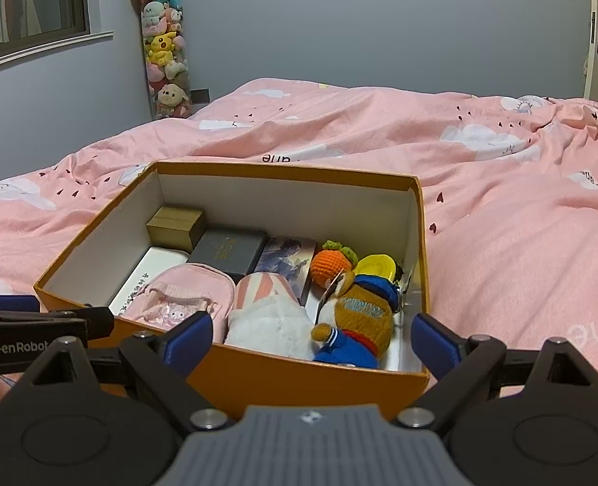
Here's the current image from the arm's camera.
estimated depth of the pink mini backpack at pixel (177, 299) - 12in.
measured distance the pink mini backpack at pixel (177, 299) to the pink quilt at pixel (554, 245) - 13in.
the pink quilt at pixel (554, 245) camera range - 10in.
estimated depth of the orange cardboard box at pixel (281, 379) - 8in.
the point at (302, 98) z-depth - 38in.
sensor-to-point at (43, 46) distance - 43in.
distance to the point at (174, 67) minus distance to the point at (378, 112) - 43in.
the point at (342, 354) depth value - 10in.
